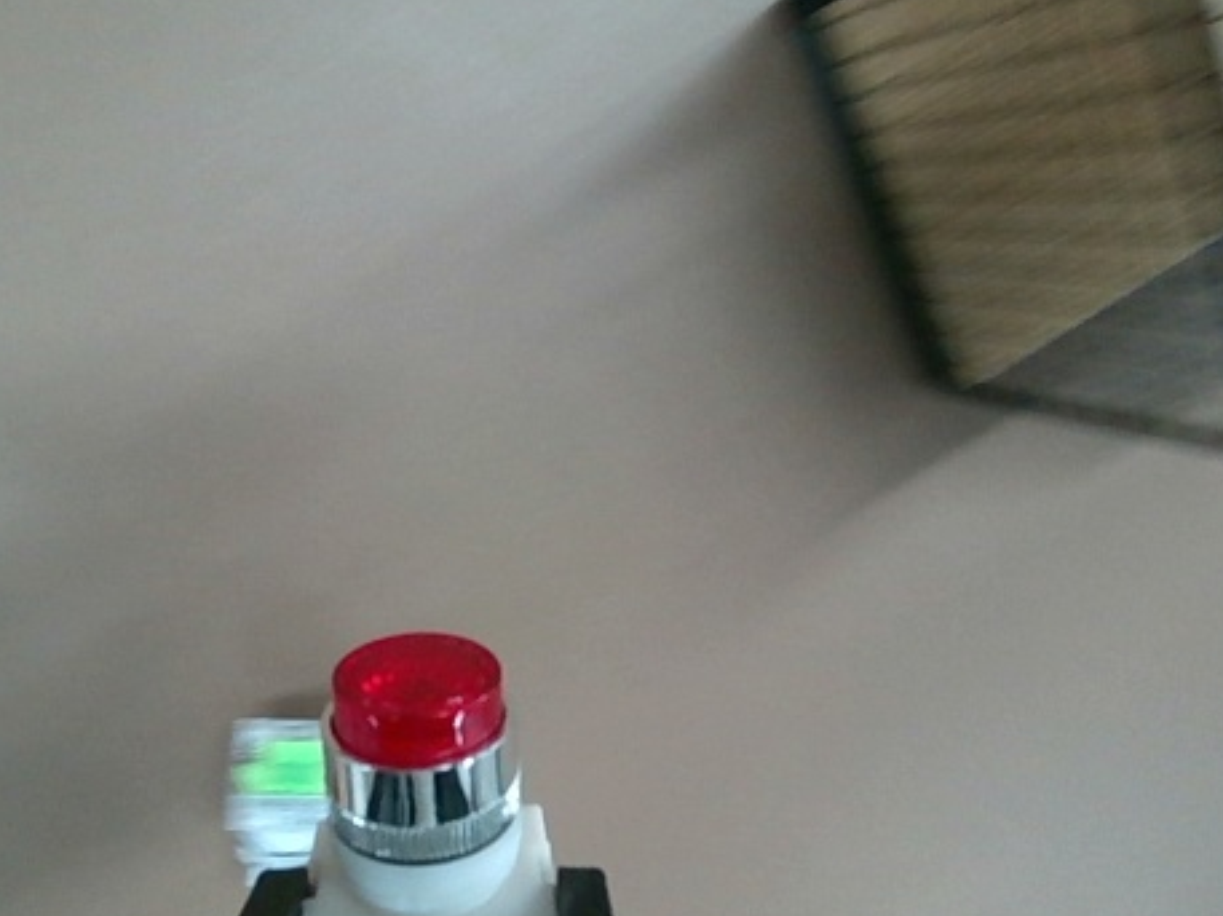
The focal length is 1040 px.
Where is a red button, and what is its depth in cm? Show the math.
Pixel: (416, 695)
Endpoints: (335, 701), (501, 701)
Apparent span = 501 − 335 = 166 px
Physical span ≈ 2.2 cm
Depth = focal length × physical span ÷ apparent span = 1040 × 2.2 ÷ 166 = 13.8 cm
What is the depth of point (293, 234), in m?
0.34
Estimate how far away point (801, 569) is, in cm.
41.5
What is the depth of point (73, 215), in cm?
32.3
